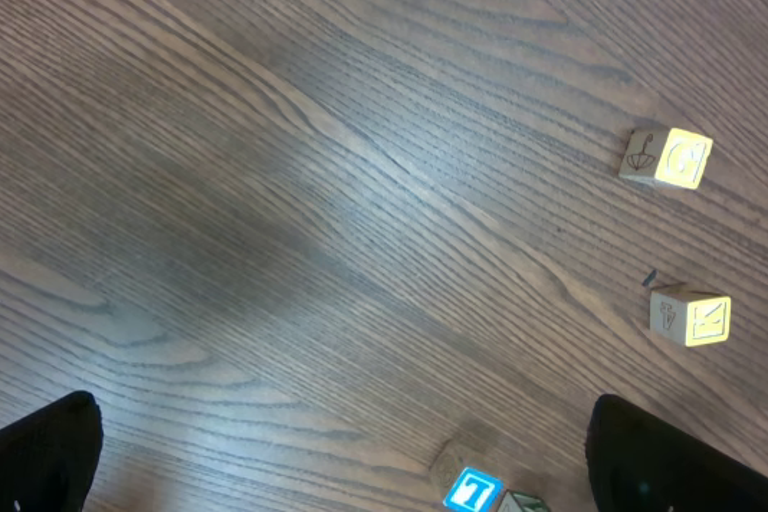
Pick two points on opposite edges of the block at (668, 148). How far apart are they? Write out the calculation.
Actual size: about 3.3 cm
Edge pixels: (659, 185), (673, 128)
Size in pixels = sqrt((673 - 659)^2 + (185 - 128)^2) = 59 px
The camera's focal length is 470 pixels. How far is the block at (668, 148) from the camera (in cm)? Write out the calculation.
Distance = focal length * actual size / size in pixels = 470 * 3.3 / 59 = 26.3 cm
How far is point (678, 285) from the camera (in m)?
0.32
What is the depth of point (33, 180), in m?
0.26
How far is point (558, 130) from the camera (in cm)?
28.8
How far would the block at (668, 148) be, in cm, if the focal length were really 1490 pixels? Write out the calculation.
Distance = focal length * actual size / size in pixels = 1490 * 3.3 / 59 = 83.3 cm
